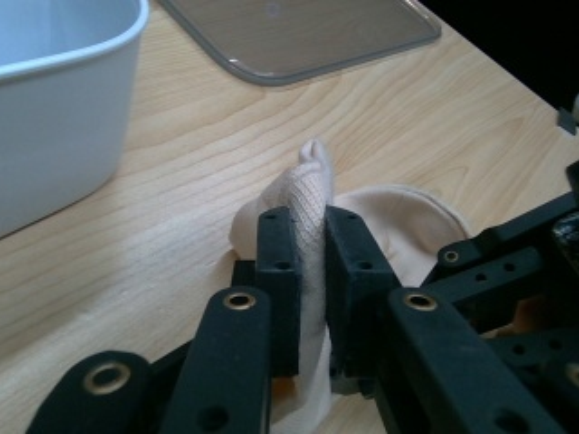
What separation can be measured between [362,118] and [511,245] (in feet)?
0.543

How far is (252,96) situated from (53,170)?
0.479 ft

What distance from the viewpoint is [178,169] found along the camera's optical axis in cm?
19.4

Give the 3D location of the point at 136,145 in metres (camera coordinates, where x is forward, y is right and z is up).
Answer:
(0.192, -0.077, 0.036)

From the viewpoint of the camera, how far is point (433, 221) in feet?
0.553

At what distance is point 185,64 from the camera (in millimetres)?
243

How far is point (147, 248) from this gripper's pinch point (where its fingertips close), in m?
0.081

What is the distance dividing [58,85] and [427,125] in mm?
278

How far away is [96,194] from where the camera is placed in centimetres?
16.8

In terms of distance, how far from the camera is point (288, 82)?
27.3 centimetres

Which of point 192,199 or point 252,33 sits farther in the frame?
point 252,33

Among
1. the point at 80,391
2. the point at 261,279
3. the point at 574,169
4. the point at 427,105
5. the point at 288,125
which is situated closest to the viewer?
the point at 80,391

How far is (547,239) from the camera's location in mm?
141

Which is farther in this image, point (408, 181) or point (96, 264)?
point (408, 181)

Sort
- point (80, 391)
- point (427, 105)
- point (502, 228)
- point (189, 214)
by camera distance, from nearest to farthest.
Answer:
point (80, 391) → point (502, 228) → point (189, 214) → point (427, 105)

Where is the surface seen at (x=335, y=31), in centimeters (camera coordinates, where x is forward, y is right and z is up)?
(34.7, 4.0, 16.3)

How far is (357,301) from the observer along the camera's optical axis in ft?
0.253

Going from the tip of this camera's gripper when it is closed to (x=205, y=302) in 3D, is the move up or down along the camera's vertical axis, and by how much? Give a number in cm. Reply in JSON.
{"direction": "down", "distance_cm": 2.8}

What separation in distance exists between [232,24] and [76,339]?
24.2 cm

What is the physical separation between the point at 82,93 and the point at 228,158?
0.340ft

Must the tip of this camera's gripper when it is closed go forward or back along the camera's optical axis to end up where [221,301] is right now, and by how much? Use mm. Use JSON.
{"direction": "back", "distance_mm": 44}

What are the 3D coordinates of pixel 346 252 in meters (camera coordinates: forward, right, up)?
(0.083, 0.012, -0.007)

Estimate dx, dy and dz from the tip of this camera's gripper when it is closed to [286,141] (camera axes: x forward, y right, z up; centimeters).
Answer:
(12.5, -0.5, 5.3)

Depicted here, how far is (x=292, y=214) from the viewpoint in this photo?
0.103 m

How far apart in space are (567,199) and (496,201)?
0.520 ft

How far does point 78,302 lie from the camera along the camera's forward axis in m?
0.141

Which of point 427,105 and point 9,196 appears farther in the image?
point 427,105
